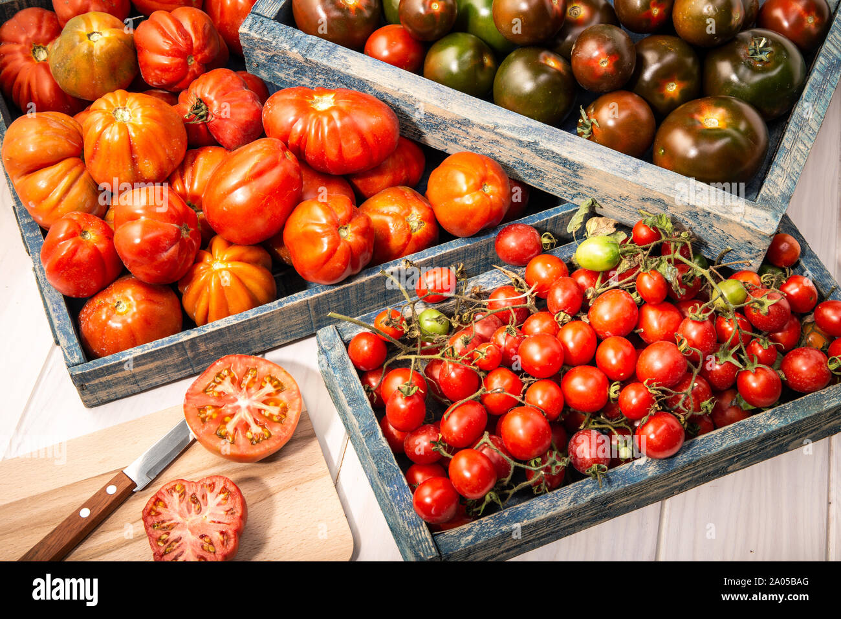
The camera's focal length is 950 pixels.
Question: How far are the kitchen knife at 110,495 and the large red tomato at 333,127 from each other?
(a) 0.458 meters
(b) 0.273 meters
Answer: b

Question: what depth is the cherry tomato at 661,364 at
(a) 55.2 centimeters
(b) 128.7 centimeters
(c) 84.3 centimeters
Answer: a

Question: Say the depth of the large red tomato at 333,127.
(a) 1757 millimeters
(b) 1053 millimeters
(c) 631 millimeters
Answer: c

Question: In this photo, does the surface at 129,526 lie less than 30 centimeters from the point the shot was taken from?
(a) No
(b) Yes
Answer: a

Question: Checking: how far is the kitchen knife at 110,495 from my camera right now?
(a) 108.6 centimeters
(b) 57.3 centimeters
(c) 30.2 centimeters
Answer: b

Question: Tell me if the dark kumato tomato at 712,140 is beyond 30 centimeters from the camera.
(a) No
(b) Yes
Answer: b

